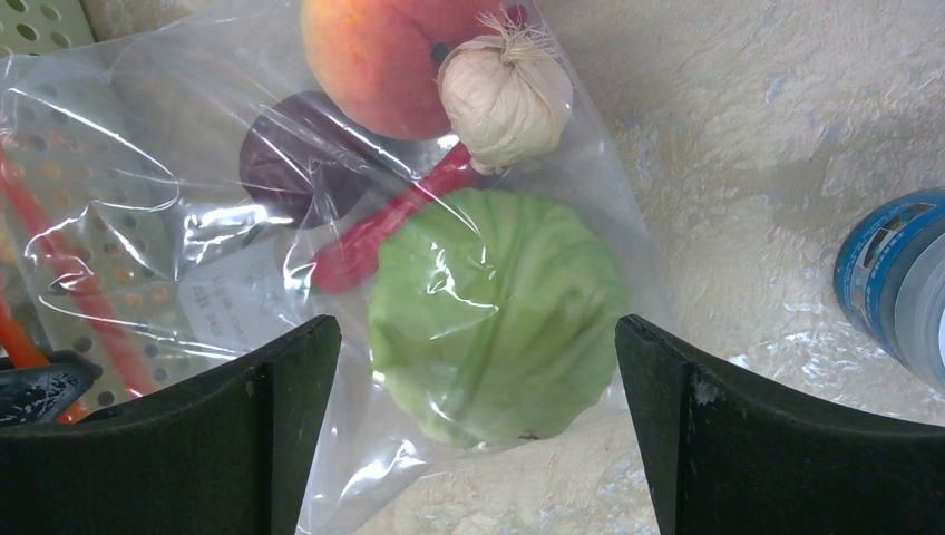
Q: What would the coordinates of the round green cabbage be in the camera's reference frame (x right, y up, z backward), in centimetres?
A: [0.6, -0.9, -15.7]
